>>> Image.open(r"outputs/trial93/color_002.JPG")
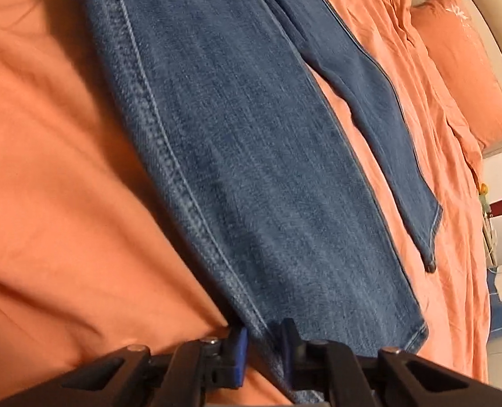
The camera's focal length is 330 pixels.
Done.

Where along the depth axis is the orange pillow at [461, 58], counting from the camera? 37.9 inches.
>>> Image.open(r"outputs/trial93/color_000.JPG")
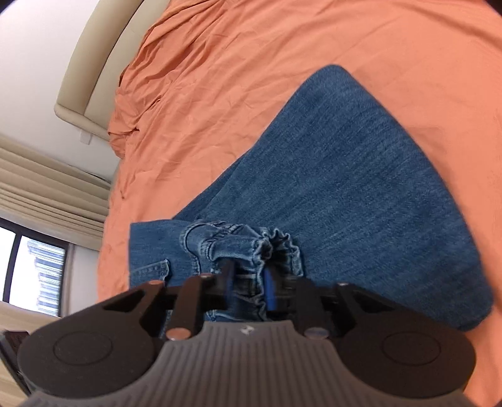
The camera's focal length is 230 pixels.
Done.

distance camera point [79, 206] 52.4 inches.
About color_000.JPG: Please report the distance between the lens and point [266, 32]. 12.2 inches.
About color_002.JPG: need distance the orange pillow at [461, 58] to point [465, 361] 42.6 inches.
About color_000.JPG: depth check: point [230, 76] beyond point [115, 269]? Nope.
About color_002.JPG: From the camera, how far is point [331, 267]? 7.5 inches.
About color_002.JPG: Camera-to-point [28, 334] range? 3.1 inches.
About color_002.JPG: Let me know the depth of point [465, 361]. 14.9 inches.
